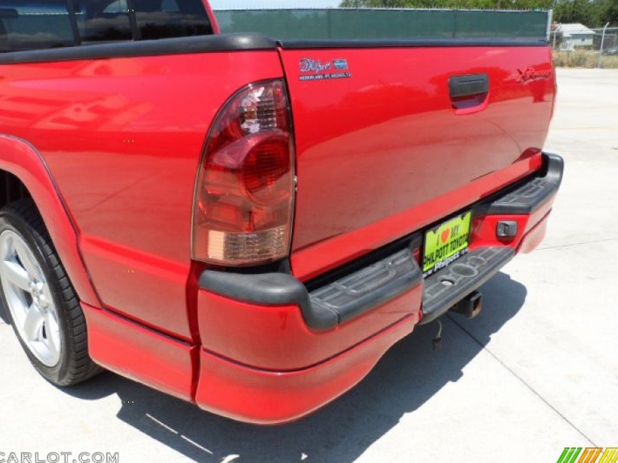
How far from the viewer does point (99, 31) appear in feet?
11.8

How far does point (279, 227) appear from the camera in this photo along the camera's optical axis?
1.67m

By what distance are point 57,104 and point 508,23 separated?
24.0 meters

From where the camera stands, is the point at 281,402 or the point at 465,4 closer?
the point at 281,402

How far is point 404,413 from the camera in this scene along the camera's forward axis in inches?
97.1

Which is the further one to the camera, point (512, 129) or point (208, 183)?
point (512, 129)

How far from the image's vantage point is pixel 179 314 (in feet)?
5.80

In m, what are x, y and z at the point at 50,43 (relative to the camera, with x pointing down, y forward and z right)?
(-1.09, 3.38, -1.49)

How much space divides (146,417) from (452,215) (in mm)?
1547

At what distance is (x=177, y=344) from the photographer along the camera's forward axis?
1824mm

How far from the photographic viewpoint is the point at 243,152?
5.16 ft

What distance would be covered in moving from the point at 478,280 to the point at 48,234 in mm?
1760

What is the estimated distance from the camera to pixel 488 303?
11.4ft

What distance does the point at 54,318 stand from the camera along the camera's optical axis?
98.8 inches

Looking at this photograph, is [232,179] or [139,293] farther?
[139,293]

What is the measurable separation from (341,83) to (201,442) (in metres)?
1.47

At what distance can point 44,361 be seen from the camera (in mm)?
2610

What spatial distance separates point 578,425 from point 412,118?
4.66 feet

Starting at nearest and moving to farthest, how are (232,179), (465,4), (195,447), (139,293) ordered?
(232,179)
(139,293)
(195,447)
(465,4)

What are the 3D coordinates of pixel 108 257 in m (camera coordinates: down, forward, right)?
(0.09, 1.95, -0.67)

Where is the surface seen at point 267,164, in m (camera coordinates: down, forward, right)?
(-0.18, 1.60, -0.11)

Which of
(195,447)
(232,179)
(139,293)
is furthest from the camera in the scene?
(195,447)

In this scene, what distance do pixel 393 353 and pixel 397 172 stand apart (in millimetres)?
1177
